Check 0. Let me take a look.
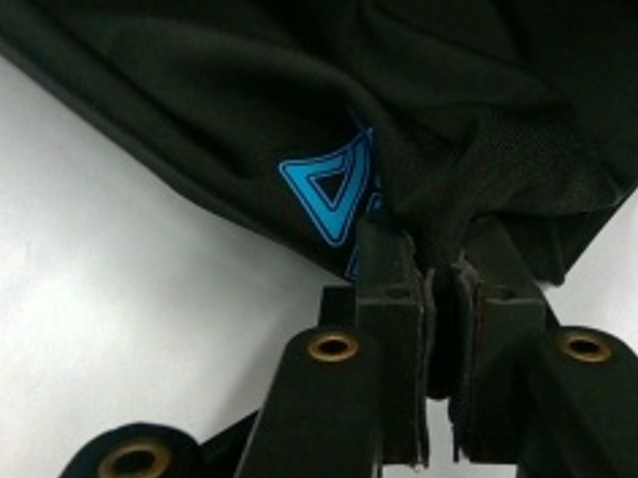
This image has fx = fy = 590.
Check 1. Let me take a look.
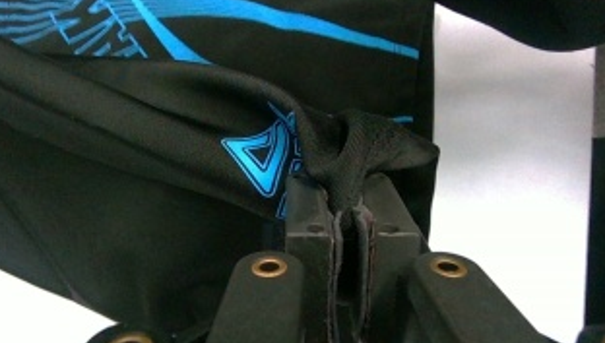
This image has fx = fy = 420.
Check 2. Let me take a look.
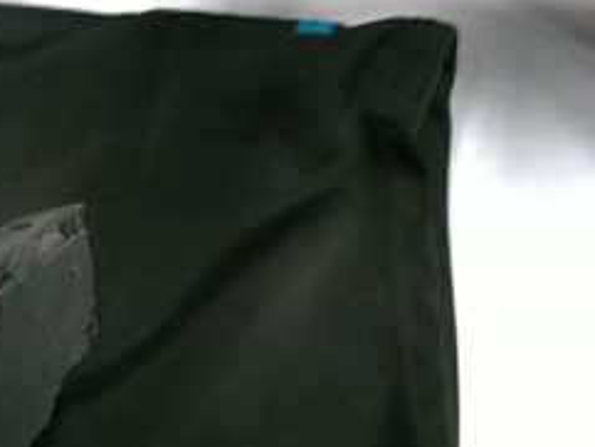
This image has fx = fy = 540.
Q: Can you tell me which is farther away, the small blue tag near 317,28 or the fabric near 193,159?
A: the small blue tag
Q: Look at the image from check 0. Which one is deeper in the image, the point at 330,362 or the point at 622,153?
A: the point at 622,153
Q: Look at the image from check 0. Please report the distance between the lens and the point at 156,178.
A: roughly 162 millimetres
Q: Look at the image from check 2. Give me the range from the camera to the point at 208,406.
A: roughly 148 millimetres
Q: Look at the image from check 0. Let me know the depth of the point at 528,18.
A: roughly 162 millimetres
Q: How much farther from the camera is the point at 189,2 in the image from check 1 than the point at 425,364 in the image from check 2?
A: 139 millimetres
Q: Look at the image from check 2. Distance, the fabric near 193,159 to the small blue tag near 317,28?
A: roughly 78 millimetres
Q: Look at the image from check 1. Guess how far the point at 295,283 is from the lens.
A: roughly 69 millimetres
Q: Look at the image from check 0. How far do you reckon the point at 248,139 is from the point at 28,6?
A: roughly 65 millimetres
